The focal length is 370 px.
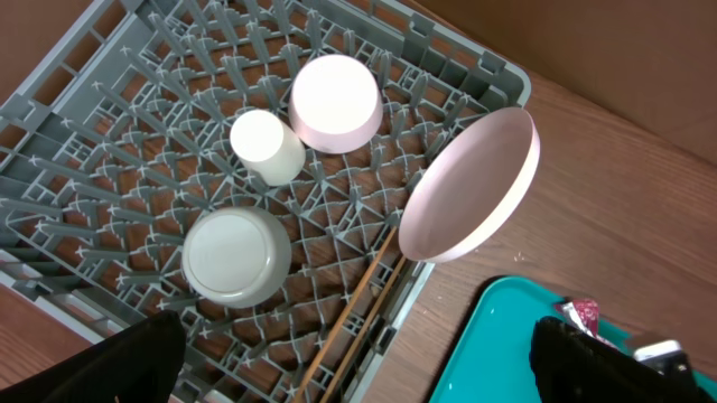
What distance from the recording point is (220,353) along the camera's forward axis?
0.44 m

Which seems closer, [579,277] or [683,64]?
[683,64]

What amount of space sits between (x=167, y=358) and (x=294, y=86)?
0.37 meters

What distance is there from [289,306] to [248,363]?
7.8cm

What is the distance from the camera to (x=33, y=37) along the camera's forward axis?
0.45 m

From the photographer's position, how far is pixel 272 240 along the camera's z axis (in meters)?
0.39

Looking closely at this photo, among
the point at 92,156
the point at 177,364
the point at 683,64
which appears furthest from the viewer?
the point at 92,156

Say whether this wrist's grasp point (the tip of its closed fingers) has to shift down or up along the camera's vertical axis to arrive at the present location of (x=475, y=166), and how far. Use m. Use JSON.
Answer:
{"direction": "up", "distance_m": 0.074}

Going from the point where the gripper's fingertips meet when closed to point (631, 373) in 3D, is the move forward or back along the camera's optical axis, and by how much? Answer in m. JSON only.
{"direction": "back", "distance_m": 0.031}

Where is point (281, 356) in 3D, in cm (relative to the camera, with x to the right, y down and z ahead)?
(-9.5, 18.7, 44.1)

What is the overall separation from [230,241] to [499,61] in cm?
36.7

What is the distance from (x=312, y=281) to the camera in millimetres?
456

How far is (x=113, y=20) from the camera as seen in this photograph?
0.46m

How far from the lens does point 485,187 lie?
0.36 m

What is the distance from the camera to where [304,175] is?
0.47 m

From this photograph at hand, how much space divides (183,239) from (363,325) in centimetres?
24.1

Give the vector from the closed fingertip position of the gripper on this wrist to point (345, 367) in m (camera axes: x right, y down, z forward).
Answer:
(-0.016, 0.162, 0.335)

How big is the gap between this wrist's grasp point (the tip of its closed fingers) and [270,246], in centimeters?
29.9

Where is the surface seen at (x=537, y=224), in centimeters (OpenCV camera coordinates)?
(24.0, 3.0, 49.1)

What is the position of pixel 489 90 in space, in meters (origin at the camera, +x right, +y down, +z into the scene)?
(0.166, -0.144, 0.466)

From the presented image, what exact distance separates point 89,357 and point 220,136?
0.46 meters

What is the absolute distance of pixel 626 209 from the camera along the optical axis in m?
0.50

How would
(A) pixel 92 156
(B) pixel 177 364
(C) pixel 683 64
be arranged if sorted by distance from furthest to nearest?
(A) pixel 92 156
(C) pixel 683 64
(B) pixel 177 364

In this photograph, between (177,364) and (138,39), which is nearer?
(177,364)

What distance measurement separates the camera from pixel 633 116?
510 mm

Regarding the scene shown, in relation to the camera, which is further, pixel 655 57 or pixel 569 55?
pixel 569 55

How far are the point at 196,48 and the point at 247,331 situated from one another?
14.58 inches
